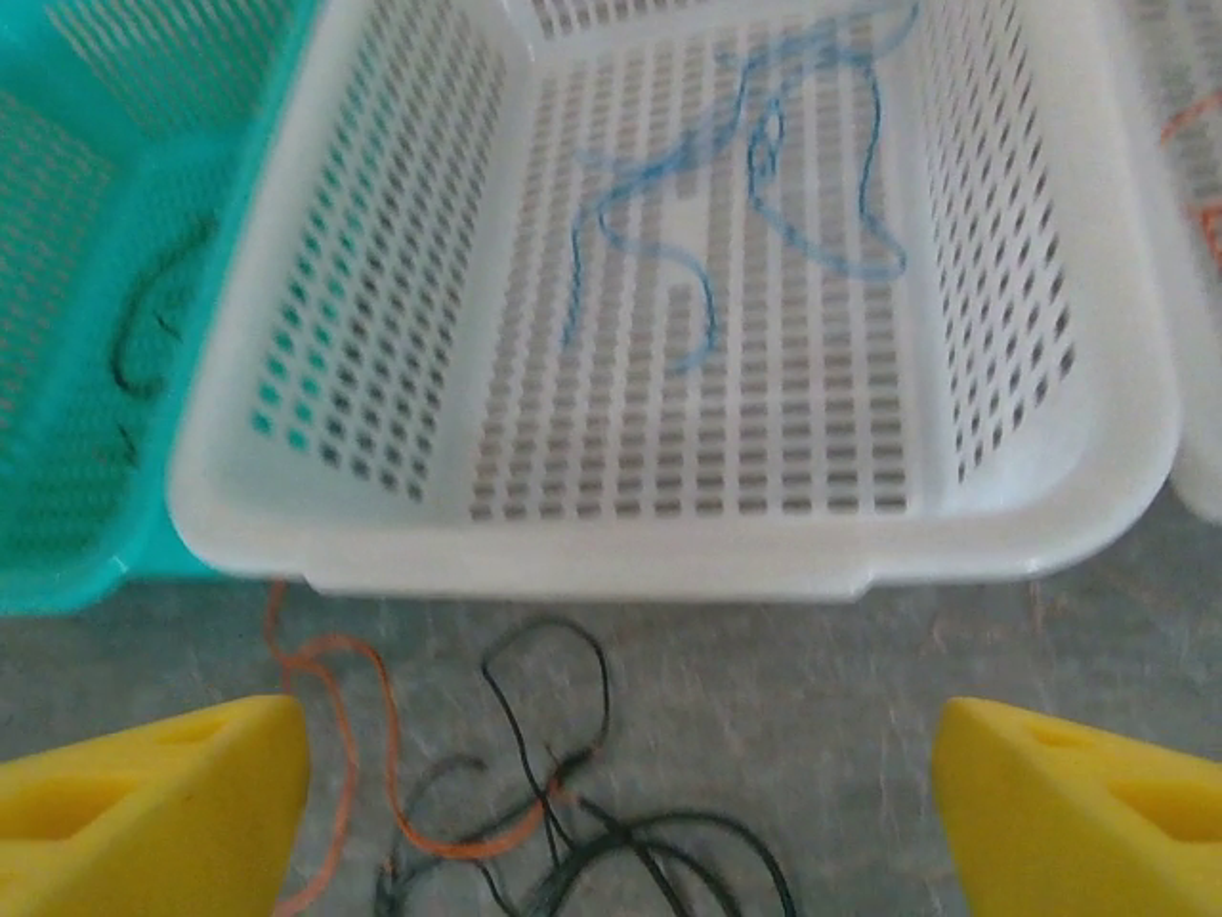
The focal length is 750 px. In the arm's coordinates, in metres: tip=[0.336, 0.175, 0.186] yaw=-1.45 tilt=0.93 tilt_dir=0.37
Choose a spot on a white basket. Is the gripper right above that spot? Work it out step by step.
White basket: at (965, 419)
Going straight down, the gripper lands at: (782, 772)
Offset right in the picture ≈ 0.070 m
Offset up in the picture ≈ 0.101 m
Picture right, in the arm's axes = (cos(yaw), sin(yaw)) = (cos(-1.45), sin(-1.45)) = (0.121, -0.993)
Picture up, in the arm's axes = (-sin(yaw), cos(yaw)) = (0.993, 0.121)
Move = offset right × picture right + offset up × picture up = 0.070 × (0.121, -0.993) + 0.101 × (0.993, 0.121) = (0.109, -0.057) m
Goal = tip + move = (0.336, 0.175) + (0.109, -0.057) = (0.445, 0.118) m
Length of the move = √(0.109² + (-0.057)²) = 0.123 m
Lined up (within 0.02 m)? 0.123 ≥ 0.02, so no
